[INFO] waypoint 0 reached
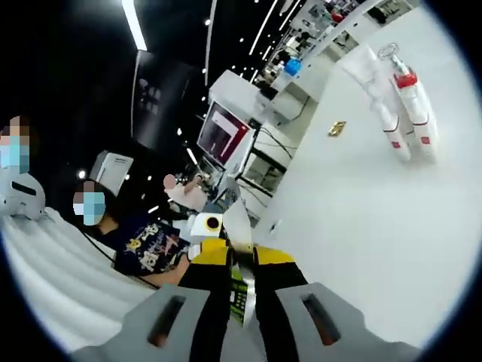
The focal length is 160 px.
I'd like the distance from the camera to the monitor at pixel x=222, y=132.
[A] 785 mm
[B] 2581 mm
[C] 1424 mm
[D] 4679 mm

[A] 785 mm

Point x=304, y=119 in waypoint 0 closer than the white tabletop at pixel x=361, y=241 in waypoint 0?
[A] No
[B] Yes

[A] No

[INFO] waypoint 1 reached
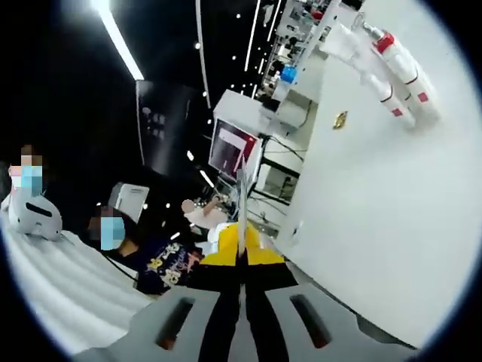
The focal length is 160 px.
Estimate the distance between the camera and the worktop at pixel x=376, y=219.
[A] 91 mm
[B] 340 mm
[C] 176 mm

[C] 176 mm

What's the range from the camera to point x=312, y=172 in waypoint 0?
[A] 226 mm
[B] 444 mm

[B] 444 mm

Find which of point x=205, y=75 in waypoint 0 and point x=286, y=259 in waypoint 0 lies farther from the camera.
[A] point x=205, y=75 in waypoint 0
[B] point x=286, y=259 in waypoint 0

[A] point x=205, y=75 in waypoint 0

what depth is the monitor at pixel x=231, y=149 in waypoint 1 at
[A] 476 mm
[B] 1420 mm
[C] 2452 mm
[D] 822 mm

[D] 822 mm

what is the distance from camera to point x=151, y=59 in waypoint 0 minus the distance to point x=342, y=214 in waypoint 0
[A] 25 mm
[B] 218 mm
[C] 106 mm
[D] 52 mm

[B] 218 mm

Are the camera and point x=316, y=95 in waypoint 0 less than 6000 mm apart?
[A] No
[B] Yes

[B] Yes

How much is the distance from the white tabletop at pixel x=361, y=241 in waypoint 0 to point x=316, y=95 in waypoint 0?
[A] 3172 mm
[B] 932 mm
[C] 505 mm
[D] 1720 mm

[A] 3172 mm

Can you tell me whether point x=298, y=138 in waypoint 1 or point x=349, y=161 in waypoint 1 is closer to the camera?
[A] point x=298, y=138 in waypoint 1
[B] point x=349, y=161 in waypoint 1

[B] point x=349, y=161 in waypoint 1

